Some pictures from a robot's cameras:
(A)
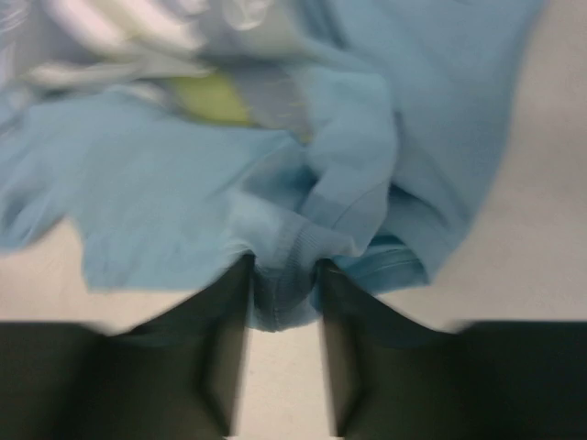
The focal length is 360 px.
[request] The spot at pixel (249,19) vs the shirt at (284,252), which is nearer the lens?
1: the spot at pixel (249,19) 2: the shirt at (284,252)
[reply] 2
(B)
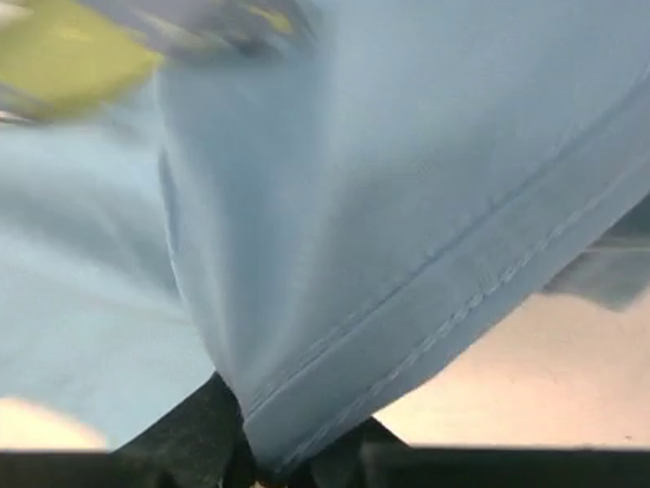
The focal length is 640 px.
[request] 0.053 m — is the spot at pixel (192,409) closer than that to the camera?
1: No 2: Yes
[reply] 1
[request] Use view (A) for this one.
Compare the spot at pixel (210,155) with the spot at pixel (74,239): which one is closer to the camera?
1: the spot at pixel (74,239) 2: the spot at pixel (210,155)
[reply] 2
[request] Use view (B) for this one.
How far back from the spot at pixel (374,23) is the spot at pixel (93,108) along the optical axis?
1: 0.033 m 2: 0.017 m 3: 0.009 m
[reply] 1
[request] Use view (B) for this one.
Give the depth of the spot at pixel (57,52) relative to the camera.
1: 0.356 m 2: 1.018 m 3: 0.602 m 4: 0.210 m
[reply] 4
